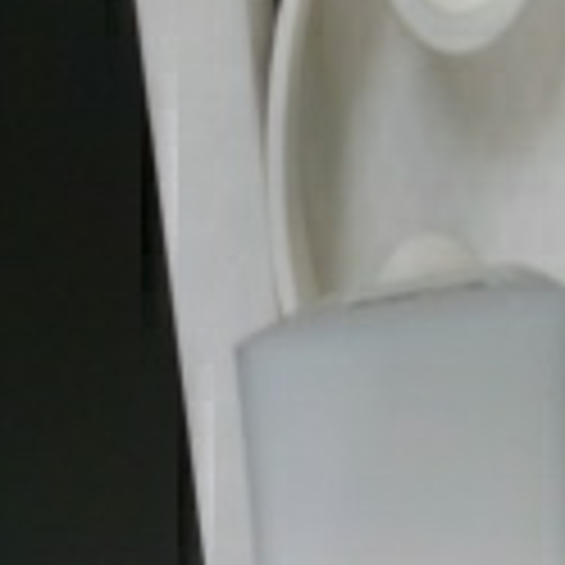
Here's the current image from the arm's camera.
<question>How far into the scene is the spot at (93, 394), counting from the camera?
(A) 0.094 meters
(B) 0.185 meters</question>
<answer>B</answer>
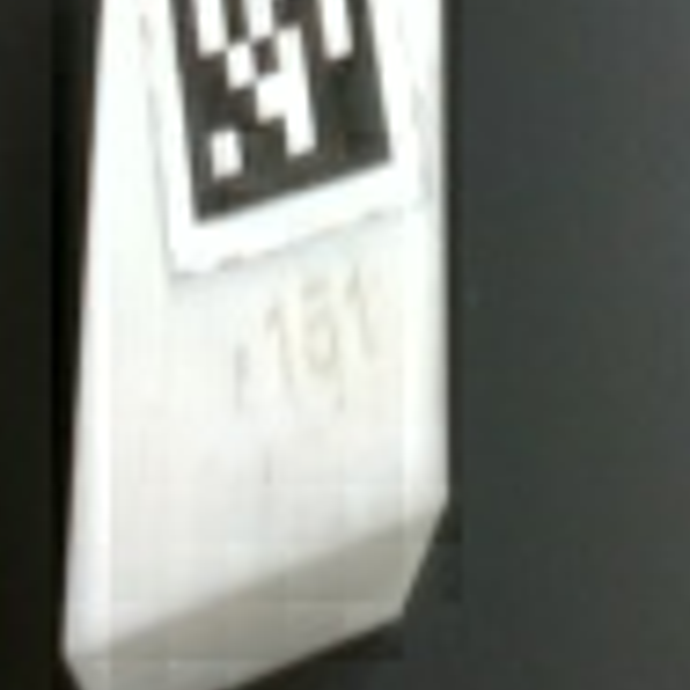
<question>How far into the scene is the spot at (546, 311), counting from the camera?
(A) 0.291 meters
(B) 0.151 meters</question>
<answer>B</answer>
